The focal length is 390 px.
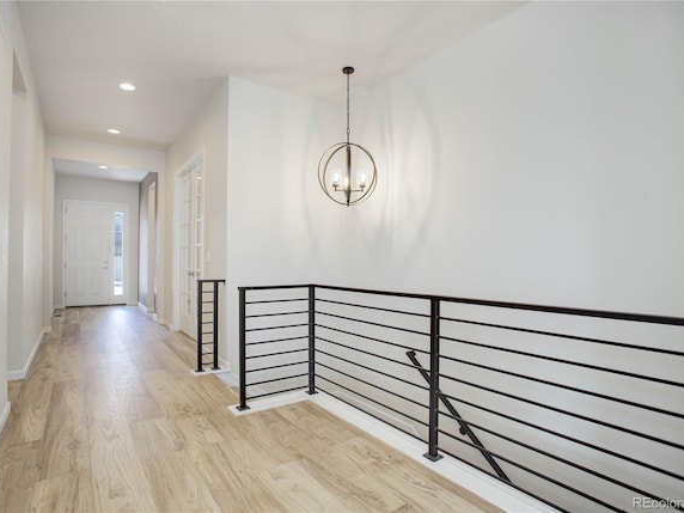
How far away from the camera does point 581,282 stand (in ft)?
7.76

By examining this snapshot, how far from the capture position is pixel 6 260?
230 cm

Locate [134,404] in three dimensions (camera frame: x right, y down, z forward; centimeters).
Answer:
(-147, 105, 269)

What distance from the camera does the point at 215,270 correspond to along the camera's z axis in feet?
12.6

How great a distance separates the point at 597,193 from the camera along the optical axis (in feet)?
7.60

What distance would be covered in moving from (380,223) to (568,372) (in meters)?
2.03

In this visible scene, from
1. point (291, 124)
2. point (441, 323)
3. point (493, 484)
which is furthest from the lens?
point (291, 124)

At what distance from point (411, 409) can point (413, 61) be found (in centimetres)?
309

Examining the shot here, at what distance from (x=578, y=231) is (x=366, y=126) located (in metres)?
2.35

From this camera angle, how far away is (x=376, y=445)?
2.20m

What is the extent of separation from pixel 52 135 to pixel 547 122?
6040 millimetres

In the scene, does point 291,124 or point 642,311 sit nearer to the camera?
point 642,311

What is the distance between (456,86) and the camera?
3.12m

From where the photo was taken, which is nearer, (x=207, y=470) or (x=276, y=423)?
(x=207, y=470)

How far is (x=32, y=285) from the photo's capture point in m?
3.70

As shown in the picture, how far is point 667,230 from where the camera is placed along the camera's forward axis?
2.06 m

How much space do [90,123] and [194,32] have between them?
9.19ft

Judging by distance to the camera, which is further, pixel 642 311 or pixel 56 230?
pixel 56 230

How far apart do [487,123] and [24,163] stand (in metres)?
3.72

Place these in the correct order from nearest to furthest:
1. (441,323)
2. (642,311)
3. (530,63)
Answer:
(642,311) → (530,63) → (441,323)

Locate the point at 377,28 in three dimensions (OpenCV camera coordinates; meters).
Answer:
(0.26, -1.68, 2.85)

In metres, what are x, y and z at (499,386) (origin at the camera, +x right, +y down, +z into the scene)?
(1.12, 0.93, 2.80)

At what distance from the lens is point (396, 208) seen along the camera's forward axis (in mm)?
3655
